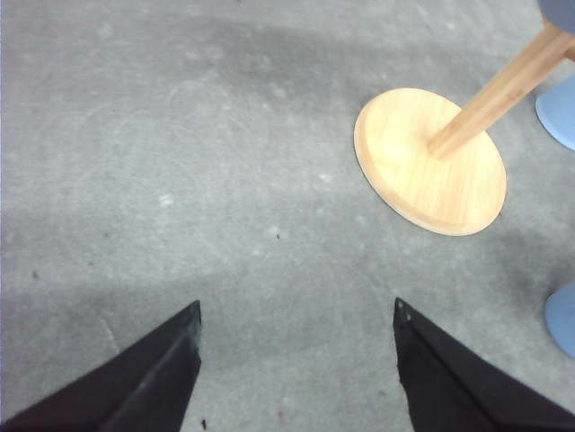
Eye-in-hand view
Query: Checking: how far is point (57, 387) from my camera right now (centimetres)? Format: JSON
Result: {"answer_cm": 21.0}
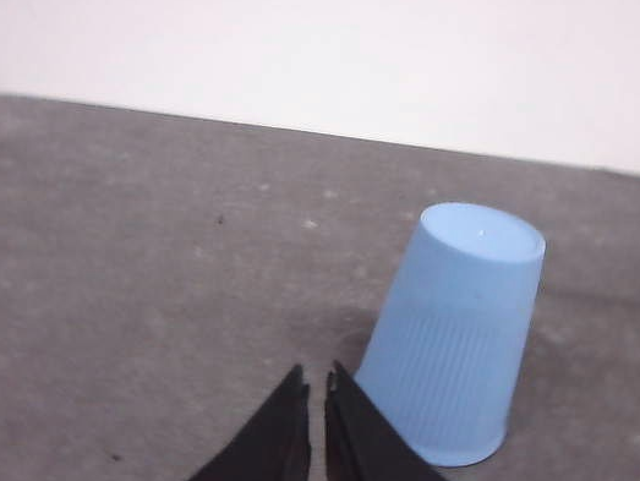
Query: Checking: how far is point (317, 187) from my camera right now (centimetres)? Format: JSON
Result: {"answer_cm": 56.5}
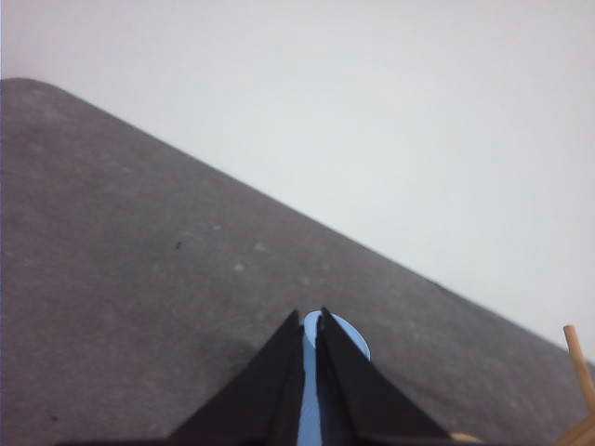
Query: Checking: how far is point (433, 29) from my camera right now (centimetres)? Format: JSON
Result: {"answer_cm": 64.5}
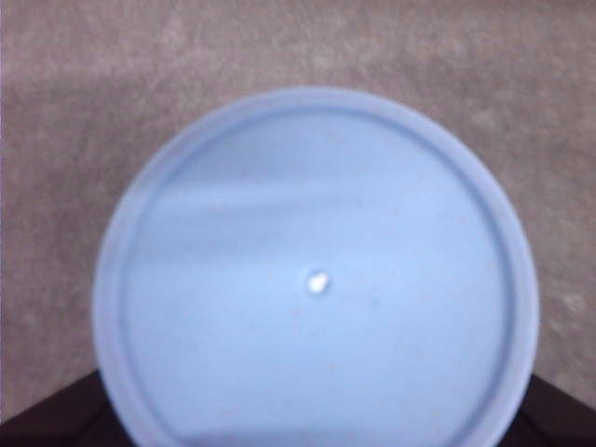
Query: Checking: how far is point (448, 50) from my camera right now (centimetres)? Format: JSON
Result: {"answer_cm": 20.1}
